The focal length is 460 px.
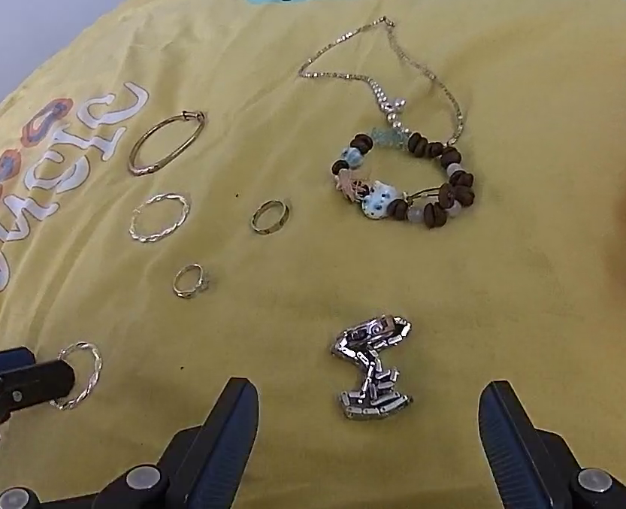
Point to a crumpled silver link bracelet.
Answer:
(372, 377)

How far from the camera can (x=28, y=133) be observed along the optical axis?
0.469 meters

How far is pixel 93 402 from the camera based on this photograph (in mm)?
196

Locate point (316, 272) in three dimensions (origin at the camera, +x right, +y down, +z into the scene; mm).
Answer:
(2, 8, 204)

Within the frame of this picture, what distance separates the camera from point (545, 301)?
0.158 m

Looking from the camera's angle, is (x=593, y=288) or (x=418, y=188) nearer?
(x=593, y=288)

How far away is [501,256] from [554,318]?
0.117ft

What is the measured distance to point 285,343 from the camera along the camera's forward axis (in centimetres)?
18.6

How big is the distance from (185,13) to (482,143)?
1.576 feet

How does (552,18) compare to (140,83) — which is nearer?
(552,18)

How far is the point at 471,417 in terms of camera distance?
142mm

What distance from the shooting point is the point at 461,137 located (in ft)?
0.742

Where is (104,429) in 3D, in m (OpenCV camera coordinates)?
(-0.097, 0.078, 0.185)

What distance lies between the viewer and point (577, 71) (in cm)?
22.9

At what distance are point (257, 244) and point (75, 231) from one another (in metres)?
0.154

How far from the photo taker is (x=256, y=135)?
0.287m

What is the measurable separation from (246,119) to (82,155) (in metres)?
0.168

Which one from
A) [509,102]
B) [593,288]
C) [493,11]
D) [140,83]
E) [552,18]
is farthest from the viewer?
[140,83]
